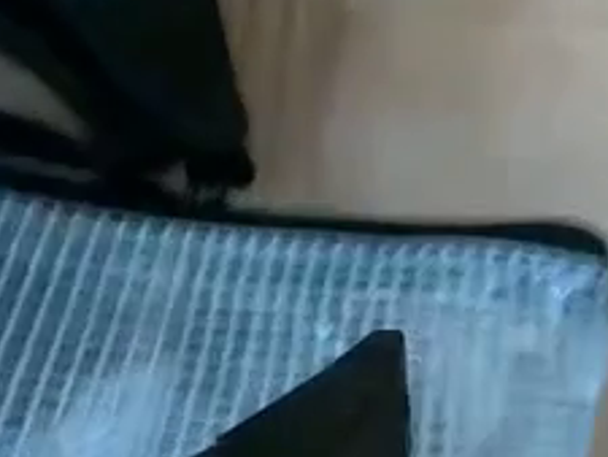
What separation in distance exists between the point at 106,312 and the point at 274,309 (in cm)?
2.8

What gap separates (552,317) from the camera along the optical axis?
0.463 ft

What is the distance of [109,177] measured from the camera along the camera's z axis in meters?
0.16

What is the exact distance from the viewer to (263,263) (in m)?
0.15

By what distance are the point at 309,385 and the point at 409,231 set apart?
61 millimetres

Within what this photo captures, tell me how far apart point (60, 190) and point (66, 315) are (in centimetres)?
2.2

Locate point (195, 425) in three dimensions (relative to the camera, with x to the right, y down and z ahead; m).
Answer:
(-0.016, 0.032, 0.150)

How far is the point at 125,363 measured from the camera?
155 mm

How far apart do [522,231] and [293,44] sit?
5.2 centimetres

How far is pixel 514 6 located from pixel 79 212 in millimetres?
83

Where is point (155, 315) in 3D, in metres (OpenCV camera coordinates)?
(-0.024, 0.014, 0.156)

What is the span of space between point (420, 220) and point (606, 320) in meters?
0.04

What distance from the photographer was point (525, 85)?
149 mm

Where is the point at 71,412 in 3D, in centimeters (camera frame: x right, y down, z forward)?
(-3.6, 3.0, 15.4)

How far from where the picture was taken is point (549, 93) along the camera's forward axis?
0.15 meters

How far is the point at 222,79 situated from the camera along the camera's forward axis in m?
0.15

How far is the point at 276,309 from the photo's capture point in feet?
0.50

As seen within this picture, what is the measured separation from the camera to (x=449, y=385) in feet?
0.47
